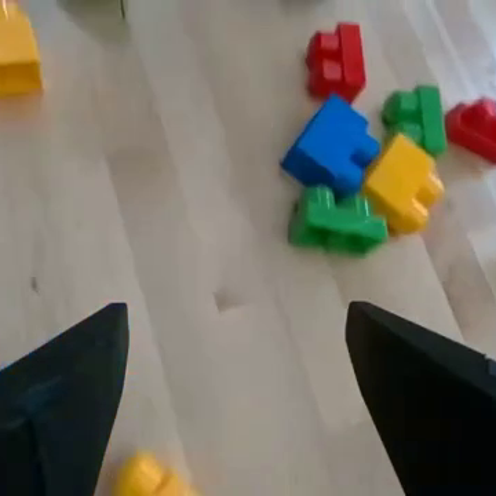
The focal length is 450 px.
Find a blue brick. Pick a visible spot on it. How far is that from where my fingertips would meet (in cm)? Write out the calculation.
Where the fingertips would meet: at (247, 324), depth ≈ 10.9 cm
Blue brick: at (332, 152), depth ≈ 33.3 cm
Forward = object depth − fingertip depth = 33.3 − 10.9 = 22.4 cm
Right of the fingertips ≈ 8.5 cm
Down from the fingertips ≈ -8.9 cm
Straight-line distance = √(forward² + right² + down²) = √(22.4² + 8.5² + (-8.9)²) = 25.6 cm
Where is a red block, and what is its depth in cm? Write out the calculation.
Location: (335, 55)
Opposite edges: (308, 65), (363, 62)
Span in pixels = √((363 − 308)² + (65 − 62)²) = 55 px
Real span ≈ 4.5 cm
Depth = focal length × real span ÷ span in pixels = 450 × 4.5 ÷ 55 = 36.8 cm
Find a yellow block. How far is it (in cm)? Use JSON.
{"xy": [403, 188], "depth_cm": 33.9}
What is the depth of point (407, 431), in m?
0.087
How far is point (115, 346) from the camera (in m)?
0.090
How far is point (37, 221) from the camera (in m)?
0.292
